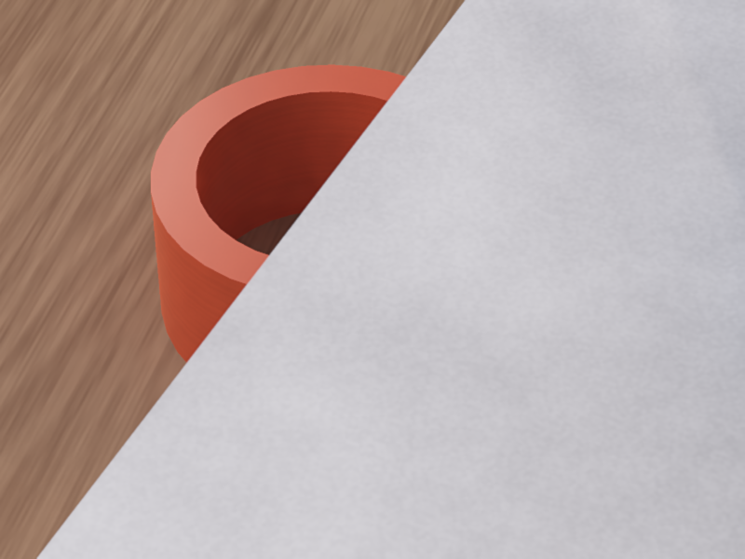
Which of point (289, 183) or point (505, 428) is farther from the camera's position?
point (289, 183)

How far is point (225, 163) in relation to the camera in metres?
0.669

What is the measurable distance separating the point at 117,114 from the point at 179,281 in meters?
0.123

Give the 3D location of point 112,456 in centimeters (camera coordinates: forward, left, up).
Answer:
(62.8, 7.3, -5.0)

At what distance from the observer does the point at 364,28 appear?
773 mm

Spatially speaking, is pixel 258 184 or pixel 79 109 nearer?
pixel 258 184

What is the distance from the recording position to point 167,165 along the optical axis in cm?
64.6

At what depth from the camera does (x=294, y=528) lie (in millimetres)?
260

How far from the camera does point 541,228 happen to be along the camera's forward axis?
0.298 meters

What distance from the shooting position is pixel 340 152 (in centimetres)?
68.7

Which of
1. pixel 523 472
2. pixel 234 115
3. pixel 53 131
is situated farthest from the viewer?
pixel 53 131

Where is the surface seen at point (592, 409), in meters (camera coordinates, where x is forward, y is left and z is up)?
(0.274, -0.027, -0.016)

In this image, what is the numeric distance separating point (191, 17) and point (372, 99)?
130 mm

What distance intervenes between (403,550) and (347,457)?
0.051 ft

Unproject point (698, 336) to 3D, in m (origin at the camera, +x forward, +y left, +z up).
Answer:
(0.283, -0.041, -0.007)

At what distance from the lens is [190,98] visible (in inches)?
29.32

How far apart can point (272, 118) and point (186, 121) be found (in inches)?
1.09

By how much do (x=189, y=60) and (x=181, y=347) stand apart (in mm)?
142

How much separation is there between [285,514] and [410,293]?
0.040 meters

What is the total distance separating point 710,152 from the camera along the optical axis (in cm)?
30.9

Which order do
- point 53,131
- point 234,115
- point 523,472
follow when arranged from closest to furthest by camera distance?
point 523,472
point 234,115
point 53,131

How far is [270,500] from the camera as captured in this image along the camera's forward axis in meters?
0.263

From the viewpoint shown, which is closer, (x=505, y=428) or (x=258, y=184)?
(x=505, y=428)
